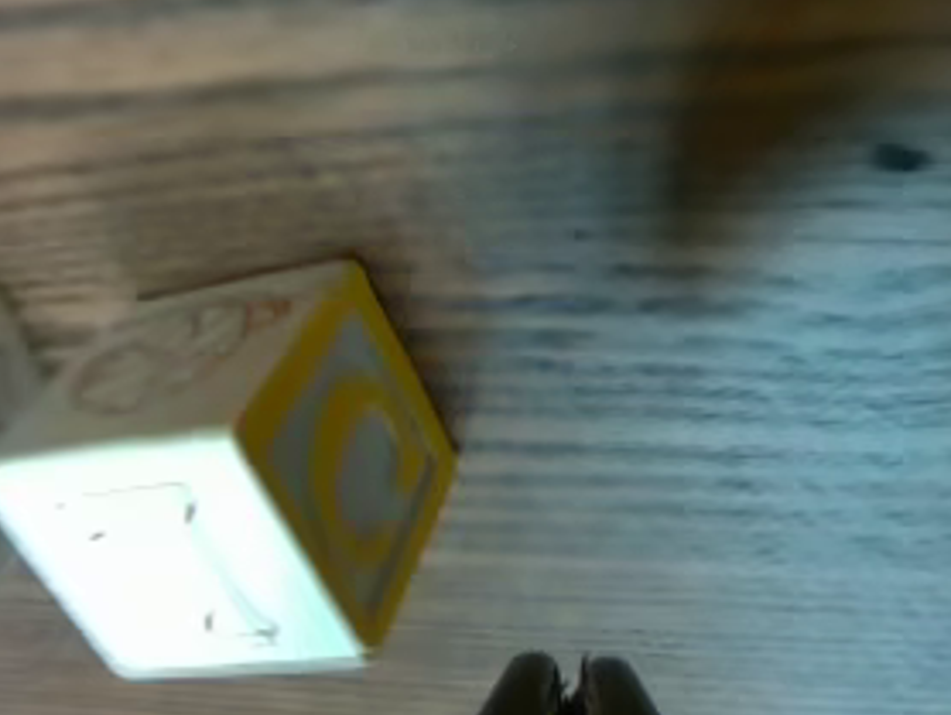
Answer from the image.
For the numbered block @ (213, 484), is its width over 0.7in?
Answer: Yep.
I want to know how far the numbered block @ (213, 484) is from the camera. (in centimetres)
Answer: Roughly 9.6cm from the viewpoint.
